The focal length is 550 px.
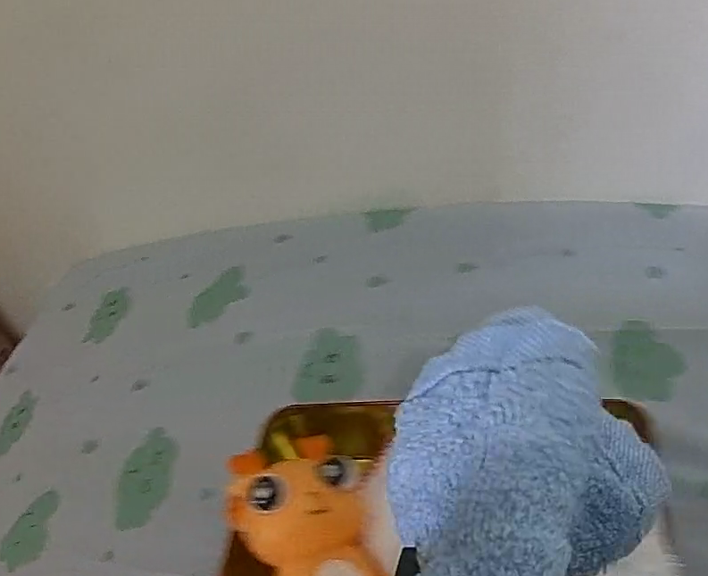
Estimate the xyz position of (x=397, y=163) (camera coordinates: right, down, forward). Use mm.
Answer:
(30, -96, 418)

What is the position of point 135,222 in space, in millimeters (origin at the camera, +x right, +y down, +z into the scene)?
(-220, -74, 521)

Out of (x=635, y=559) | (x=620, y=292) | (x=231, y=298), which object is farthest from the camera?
(x=231, y=298)

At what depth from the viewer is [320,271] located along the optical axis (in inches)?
16.03

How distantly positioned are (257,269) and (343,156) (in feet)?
0.36

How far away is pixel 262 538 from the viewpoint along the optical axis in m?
0.19

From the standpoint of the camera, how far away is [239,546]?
0.680 feet

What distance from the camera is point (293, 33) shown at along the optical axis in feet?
1.21

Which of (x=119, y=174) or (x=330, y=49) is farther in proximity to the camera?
(x=119, y=174)

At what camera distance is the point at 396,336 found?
339 millimetres

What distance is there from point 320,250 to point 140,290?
170mm

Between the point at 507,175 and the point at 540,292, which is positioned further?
the point at 507,175

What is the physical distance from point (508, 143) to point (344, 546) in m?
0.30

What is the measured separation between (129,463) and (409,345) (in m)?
0.19

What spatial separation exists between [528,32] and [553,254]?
0.16 meters

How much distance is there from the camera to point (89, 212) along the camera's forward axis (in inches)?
20.75

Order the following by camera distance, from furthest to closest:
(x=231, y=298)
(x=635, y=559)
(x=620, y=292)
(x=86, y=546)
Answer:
(x=231, y=298) > (x=620, y=292) > (x=86, y=546) > (x=635, y=559)

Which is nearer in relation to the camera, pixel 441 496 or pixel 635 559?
pixel 441 496

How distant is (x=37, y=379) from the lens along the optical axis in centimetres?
42.6

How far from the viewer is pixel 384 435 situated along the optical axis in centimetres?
25.0

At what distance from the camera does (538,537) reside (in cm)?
7.8

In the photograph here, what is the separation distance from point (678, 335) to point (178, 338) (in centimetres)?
34.3

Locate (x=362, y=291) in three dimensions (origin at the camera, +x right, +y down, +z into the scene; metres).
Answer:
(0.005, 0.002, 0.379)
